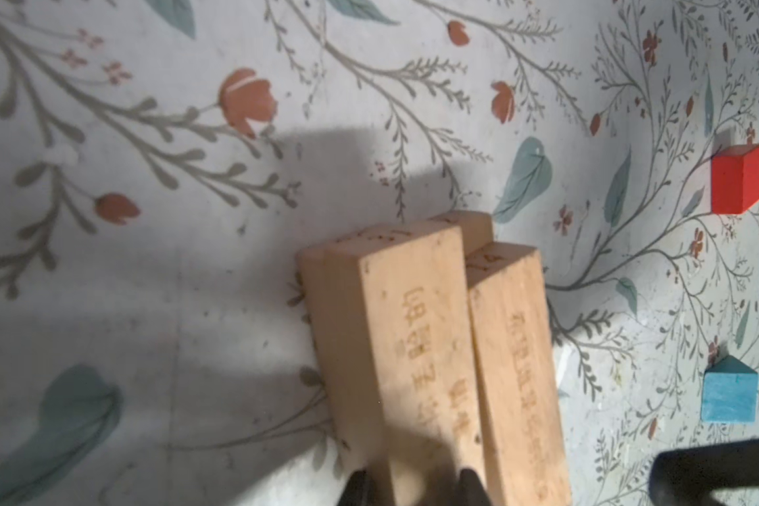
Q: Which way should the wrist camera pan, right or left, to bring the red block at pixel (736, 164) to the middle of the image?
A: Right.
Q: If the gripper slid straight sideways into the red block at pixel (736, 164), which side of the red block at pixel (736, 164), as the camera sees it, would take the hit, left or right?
A: Left.
